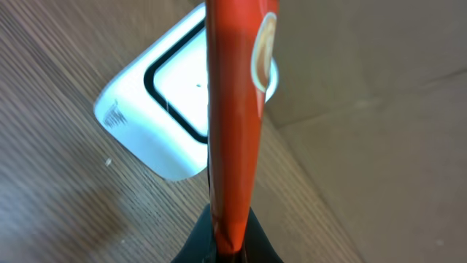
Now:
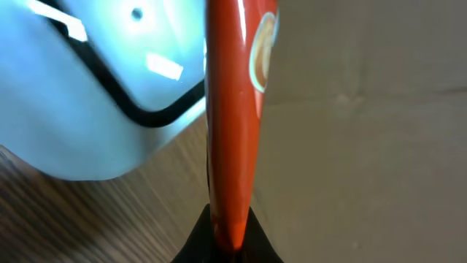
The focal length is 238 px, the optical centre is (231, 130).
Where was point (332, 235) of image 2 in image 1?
[405, 234]
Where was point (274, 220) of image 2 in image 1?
[346, 225]
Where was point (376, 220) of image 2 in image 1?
[440, 211]
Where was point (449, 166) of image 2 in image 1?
out of view
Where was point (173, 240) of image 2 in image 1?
hidden
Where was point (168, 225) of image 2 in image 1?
hidden
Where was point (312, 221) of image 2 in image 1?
[380, 221]
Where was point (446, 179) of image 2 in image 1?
out of view
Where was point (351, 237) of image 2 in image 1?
[424, 234]
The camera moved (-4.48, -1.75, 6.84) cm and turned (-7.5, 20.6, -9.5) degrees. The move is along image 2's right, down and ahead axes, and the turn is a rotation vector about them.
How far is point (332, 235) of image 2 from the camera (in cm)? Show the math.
In image 1: (405, 234)
Lens distortion: small
Corrected for the turn = (405, 234) rotated by (7.5, -20.6, 9.5) degrees = (280, 202)
Parallax in x = 280 - 332 = -52 px
Pixels from centre = 280 - 231 = 49 px
Depth = (focal length * move right - pixels from centre * move ahead) / parallax = (238 * (-4.48) - 49 * 6.84) / (-52) = (-1066.24 - 335.16) / (-52) = -1401.4 / (-52) = 27.0 cm
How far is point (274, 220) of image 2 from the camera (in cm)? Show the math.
In image 1: (346, 225)
Lens distortion: small
Corrected for the turn = (346, 225) rotated by (7.5, -20.6, 9.5) degrees = (238, 193)
Parallax in x = 238 - 274 = -36 px
Pixels from centre = 238 - 231 = 7 px
Depth = (focal length * move right - pixels from centre * move ahead) / parallax = (238 * (-4.48) - 7 * 6.84) / (-36) = (-1066.24 - 47.88) / (-36) = -1114.12 / (-36) = 30.9 cm
